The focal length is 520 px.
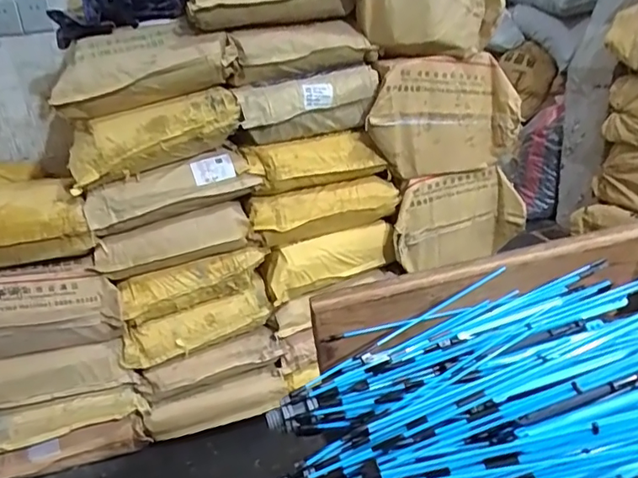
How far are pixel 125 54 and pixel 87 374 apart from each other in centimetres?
80.1

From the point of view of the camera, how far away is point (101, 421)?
1379 millimetres

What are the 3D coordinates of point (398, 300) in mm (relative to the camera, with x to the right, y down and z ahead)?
(71, 54, 466)

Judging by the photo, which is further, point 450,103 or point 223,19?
point 450,103

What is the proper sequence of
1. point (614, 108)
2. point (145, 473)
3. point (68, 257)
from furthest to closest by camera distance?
point (614, 108) > point (145, 473) > point (68, 257)

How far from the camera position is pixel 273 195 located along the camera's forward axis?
1.41m

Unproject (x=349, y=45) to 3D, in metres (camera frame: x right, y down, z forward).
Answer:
(0.079, -0.496, 1.340)

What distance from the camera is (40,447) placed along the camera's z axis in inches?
52.40

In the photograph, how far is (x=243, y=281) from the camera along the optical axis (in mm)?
1445

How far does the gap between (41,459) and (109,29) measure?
1.09 metres

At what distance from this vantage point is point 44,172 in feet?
4.95

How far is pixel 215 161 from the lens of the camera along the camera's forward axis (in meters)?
1.34

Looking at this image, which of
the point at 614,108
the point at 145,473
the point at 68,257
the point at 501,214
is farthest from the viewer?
the point at 614,108

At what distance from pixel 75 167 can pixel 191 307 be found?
1.515ft

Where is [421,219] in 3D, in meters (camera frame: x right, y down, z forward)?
(0.292, -0.056, 1.490)

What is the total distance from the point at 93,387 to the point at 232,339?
14.76 inches

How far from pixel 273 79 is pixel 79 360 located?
2.892 ft

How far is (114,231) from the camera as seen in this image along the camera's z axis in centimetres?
129.6

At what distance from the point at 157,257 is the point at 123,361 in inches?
11.53

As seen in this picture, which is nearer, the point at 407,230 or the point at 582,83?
the point at 407,230

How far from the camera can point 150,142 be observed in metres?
1.23

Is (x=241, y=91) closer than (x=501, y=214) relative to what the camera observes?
Yes

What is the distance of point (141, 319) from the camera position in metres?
1.35
